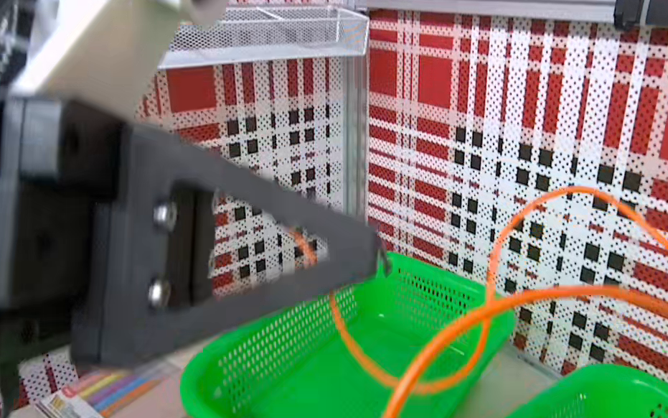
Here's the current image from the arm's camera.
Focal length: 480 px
- What's the z-distance of the surface at column 404, row 281 from the camera (millimetres)? Reply in plain English.
- That's 732mm.
- depth from camera for the surface at column 528, row 220
[millimetres] Reply in plain English.
- 665mm, roughly.
- Is the gap between the camera and the surface at column 558, row 395 smaller than 850mm?
- yes
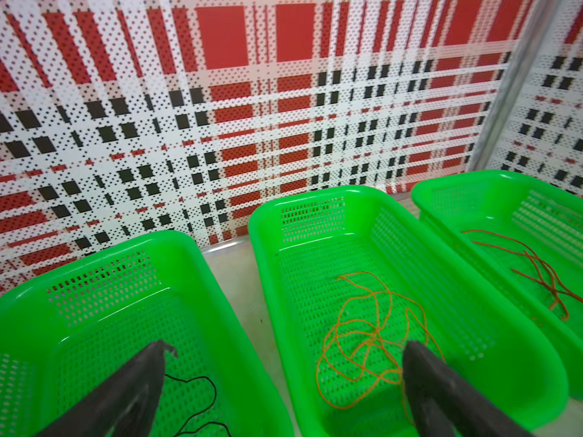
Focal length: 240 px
- What's the z-distance of the surface at column 460, row 320 from the camera (millimetres)? Reply in plain English.
- That's 339mm.
- depth from camera for the surface at column 230, row 45
[millimetres] Reply in plain English.
- 367mm, roughly.
- Is the gap between the camera and the surface at column 403, row 47 smaller than 200mm?
- no
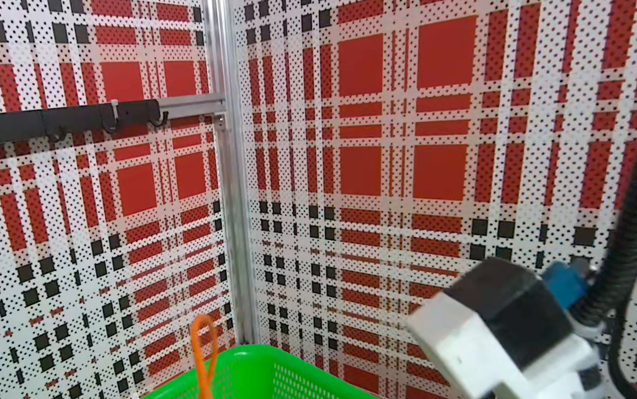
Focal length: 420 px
- What's the z-distance of the surface at column 113, row 381 from the camera (millimetres)? Reply in plain English.
- That's 627mm.
- depth from camera for the posts seen at column 219, row 84
[millimetres] Reply in plain English.
- 763mm, roughly.
- Is the gap between the camera and the surface at column 537, row 176 smaller than 1400mm?
- yes
